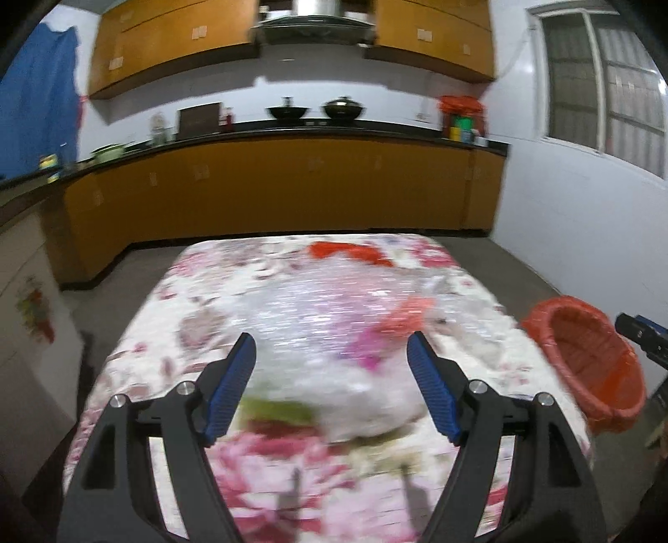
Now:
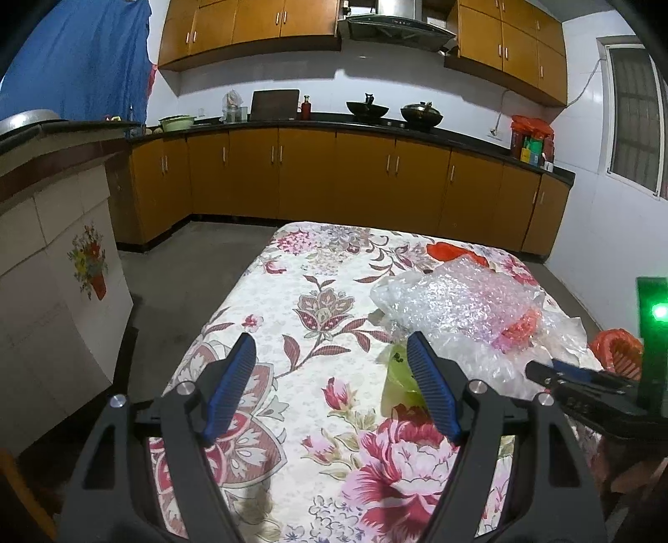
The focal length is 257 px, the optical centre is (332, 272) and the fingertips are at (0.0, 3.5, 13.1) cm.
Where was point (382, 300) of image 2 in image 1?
[241, 314]
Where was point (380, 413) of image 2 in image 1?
[236, 426]
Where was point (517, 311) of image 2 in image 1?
[387, 308]
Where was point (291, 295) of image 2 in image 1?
[175, 319]
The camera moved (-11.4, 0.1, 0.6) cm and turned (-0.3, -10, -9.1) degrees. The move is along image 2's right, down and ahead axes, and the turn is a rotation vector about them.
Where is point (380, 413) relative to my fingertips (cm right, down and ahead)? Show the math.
In image 1: (236, 426)
Lens distortion: too large to triangulate
Depth by eye ≈ 19.3 cm
Right of the camera ≈ 4.1 cm
Down from the camera ≈ 12.0 cm
Offset = (right, down, depth) − fingertips = (4.1, 12.0, 19.3) − (0.0, 3.5, 13.1) = (4.1, 8.5, 6.2) cm
If I closed now, would that point be between the fingertips? no
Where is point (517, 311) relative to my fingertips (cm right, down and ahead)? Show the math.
In image 1: (387, 308)
Lens distortion: too large to triangulate
Depth by eye ≈ 22.1 cm
Right of the camera ≈ 19.9 cm
Down from the camera ≈ 4.2 cm
Offset = (right, down, depth) − fingertips = (19.9, 4.2, 22.1) − (0.0, 3.5, 13.1) = (19.9, 0.7, 9.0) cm
If I closed now, would that point be between the fingertips? no
